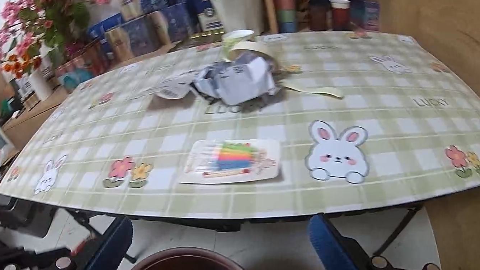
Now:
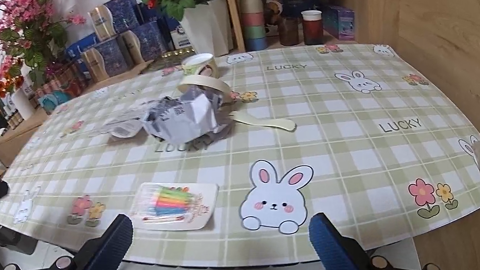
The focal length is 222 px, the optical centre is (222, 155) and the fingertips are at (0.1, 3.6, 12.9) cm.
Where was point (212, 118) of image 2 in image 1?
[269, 80]
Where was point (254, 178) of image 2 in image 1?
[315, 135]
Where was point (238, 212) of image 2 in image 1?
[305, 164]
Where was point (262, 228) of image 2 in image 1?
[330, 178]
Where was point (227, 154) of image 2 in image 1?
[283, 115]
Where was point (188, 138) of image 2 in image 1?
[246, 97]
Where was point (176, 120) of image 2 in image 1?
[235, 79]
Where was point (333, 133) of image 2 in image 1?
[377, 102]
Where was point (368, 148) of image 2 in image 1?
[408, 117]
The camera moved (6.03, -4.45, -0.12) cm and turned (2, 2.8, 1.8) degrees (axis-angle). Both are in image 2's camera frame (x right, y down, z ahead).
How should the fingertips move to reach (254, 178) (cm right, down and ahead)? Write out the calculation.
Match in image 1: (315, 135)
Lens distortion: too large to triangulate
Depth ≈ 25.3 cm
Right of the camera ≈ 3.8 cm
Down from the camera ≈ 2.7 cm
From the fingertips = (right, down, depth) - fingertips = (3.8, 2.7, 25.3) - (0.1, 3.6, 12.9) = (3.7, -0.9, 12.4) cm
Is that point where the fingertips would close? no
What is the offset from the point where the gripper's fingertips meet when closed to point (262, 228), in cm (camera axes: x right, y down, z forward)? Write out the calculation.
Match in image 1: (330, 178)
Lens distortion: too large to triangulate
Depth ≈ 20.7 cm
Right of the camera ≈ 3.9 cm
Down from the camera ≈ 7.2 cm
From the fingertips = (right, down, depth) - fingertips = (3.9, 7.2, 20.7) - (0.1, 3.6, 12.9) = (3.8, 3.6, 7.8) cm
Is that point where the fingertips would close? no
